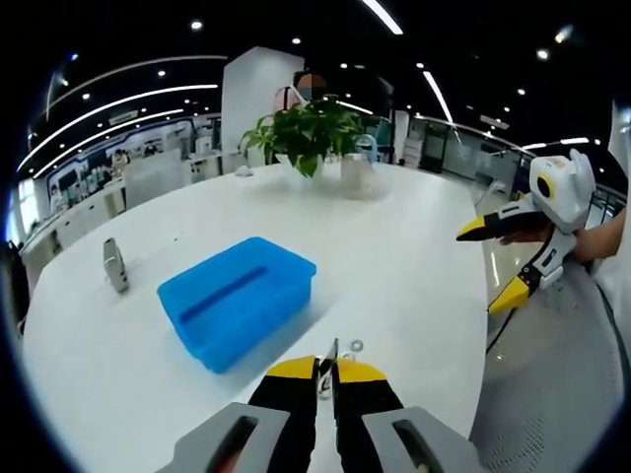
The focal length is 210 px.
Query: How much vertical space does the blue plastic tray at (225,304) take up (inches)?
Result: 2.0 inches
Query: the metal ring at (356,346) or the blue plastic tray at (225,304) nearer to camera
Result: The metal ring
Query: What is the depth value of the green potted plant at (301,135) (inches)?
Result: 21.0 inches
